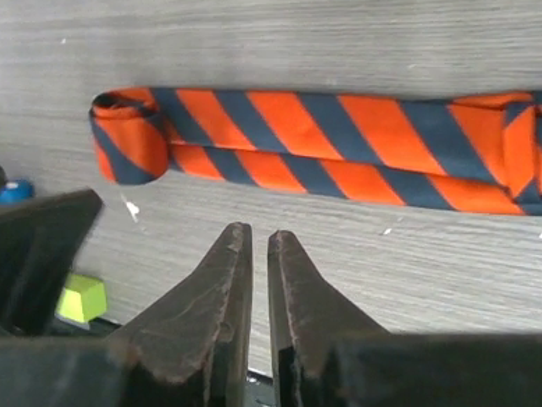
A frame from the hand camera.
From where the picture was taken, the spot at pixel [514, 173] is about 25.8cm away.
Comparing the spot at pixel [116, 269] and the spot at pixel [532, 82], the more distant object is the spot at pixel [116, 269].
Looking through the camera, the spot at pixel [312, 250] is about 35.3cm away.
